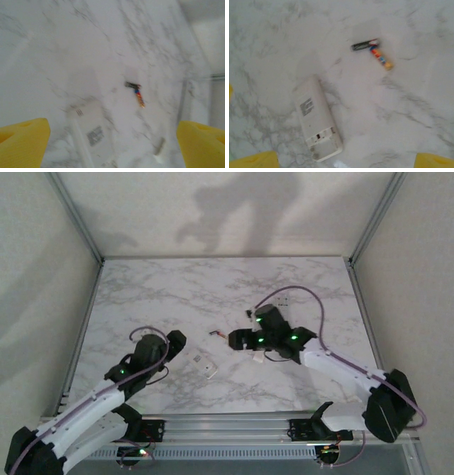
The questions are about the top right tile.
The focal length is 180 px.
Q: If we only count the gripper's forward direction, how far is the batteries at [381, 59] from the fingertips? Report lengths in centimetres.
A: 17 cm
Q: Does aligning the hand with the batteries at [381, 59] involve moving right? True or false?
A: True
